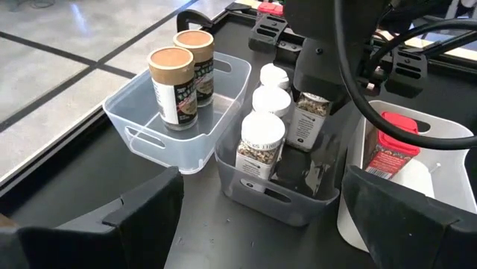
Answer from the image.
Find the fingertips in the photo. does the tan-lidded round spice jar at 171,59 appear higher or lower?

higher

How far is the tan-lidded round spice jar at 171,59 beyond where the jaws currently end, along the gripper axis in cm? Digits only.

23.9

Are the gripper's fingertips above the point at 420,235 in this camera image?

yes

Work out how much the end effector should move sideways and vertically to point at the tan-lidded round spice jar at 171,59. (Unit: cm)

left 10.3 and up 4.2

